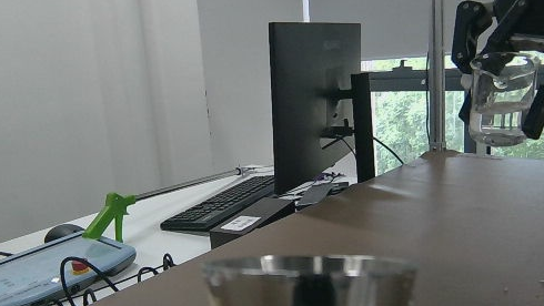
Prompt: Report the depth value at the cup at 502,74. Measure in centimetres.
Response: 38.6 centimetres

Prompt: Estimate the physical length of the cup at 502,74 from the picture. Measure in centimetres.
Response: 7.1 centimetres

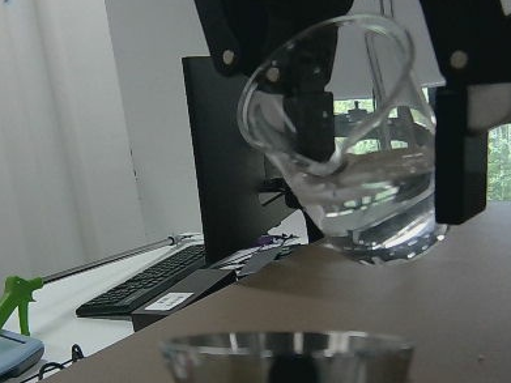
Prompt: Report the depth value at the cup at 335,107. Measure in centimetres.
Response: 17.7 centimetres

